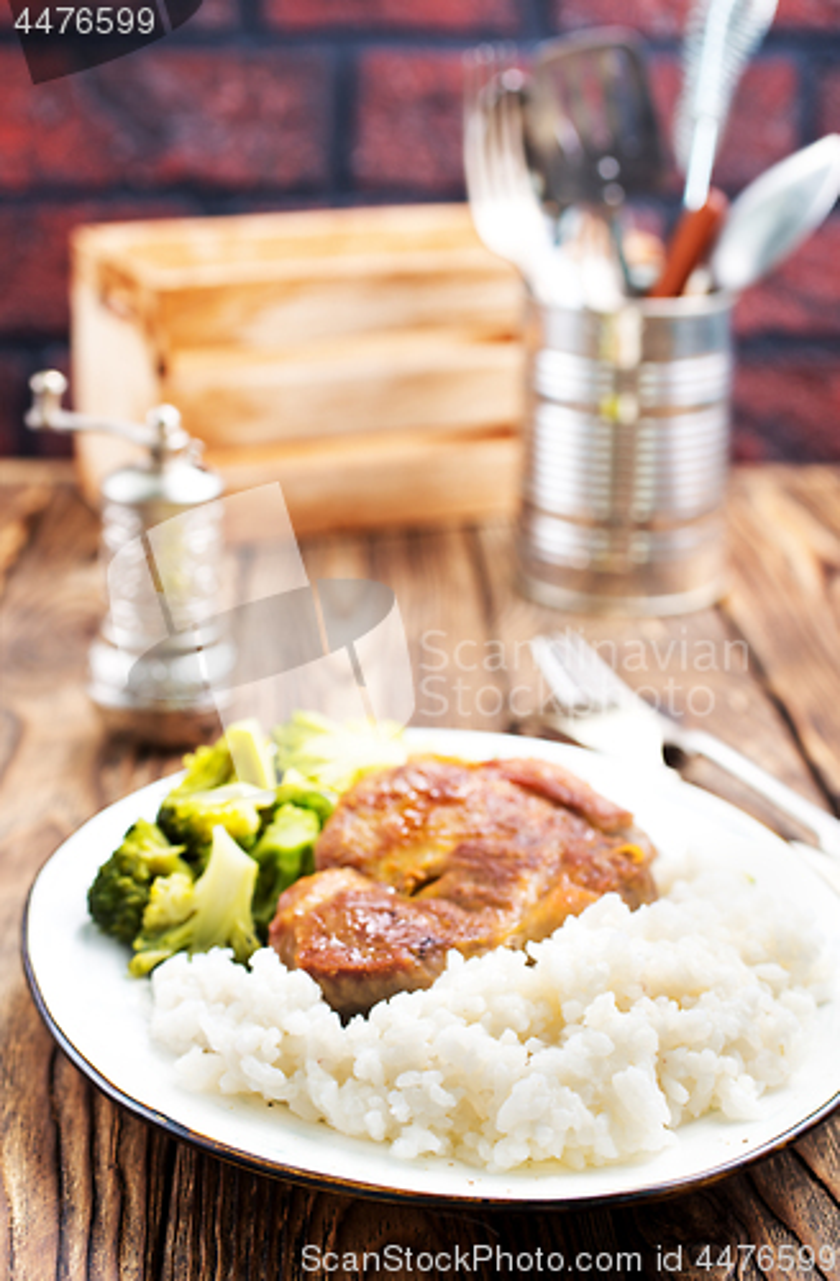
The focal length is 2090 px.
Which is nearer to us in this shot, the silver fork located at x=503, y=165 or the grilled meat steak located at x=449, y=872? the grilled meat steak
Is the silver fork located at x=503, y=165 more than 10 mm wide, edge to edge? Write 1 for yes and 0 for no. 1
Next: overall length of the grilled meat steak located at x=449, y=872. around 112 mm
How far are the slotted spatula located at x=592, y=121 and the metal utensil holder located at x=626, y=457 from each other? around 146 mm
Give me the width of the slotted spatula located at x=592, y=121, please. around 54 mm
